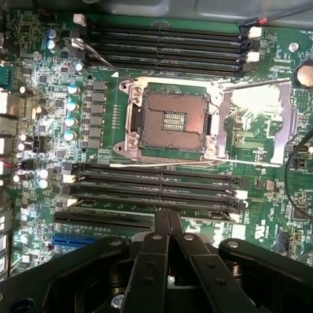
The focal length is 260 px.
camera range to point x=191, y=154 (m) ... 0.231
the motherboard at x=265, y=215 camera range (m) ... 0.233
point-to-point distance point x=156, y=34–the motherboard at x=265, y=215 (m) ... 0.189
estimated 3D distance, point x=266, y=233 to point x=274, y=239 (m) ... 0.009
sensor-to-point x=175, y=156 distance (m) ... 0.231
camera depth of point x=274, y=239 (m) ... 0.234
